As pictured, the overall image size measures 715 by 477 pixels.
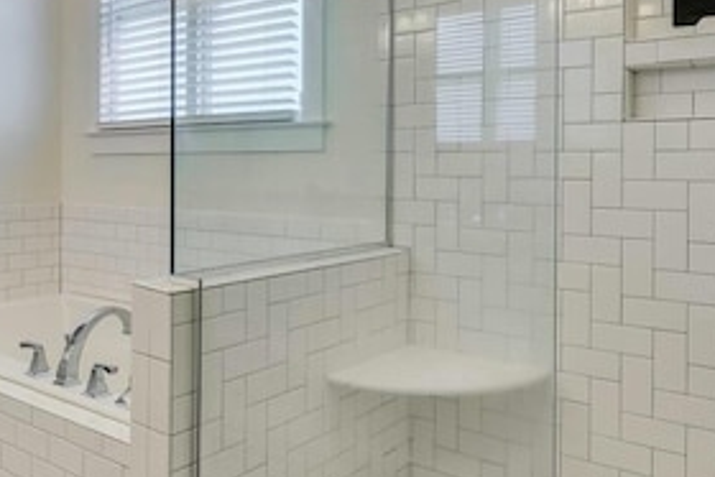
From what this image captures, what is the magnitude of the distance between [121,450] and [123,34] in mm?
2109

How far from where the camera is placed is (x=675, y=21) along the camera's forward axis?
1.87 metres

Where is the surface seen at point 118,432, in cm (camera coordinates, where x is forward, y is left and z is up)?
(164, 55, -44)

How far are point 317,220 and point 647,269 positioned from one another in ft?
2.99

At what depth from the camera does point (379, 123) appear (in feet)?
7.36

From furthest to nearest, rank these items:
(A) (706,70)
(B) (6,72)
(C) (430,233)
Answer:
(B) (6,72) > (C) (430,233) > (A) (706,70)

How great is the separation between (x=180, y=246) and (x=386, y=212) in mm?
760

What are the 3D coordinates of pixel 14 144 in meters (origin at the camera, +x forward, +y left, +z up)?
(3.17, 1.59, 0.44)

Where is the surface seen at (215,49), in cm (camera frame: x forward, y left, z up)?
(218, 45, 60)

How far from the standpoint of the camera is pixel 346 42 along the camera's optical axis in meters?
2.24

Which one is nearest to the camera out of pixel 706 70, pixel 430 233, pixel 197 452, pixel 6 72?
pixel 197 452

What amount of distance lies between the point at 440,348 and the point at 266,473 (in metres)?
0.67

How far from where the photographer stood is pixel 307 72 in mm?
2275

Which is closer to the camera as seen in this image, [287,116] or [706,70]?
[706,70]

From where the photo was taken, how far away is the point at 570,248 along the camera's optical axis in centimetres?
205

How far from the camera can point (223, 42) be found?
7.20ft

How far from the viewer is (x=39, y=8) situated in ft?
10.5

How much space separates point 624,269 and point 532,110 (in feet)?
1.59

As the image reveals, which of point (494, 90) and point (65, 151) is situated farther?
point (65, 151)

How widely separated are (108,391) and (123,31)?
182 centimetres

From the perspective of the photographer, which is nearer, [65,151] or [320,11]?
[320,11]

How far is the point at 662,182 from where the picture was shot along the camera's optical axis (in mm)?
1908

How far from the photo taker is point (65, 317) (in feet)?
10.6
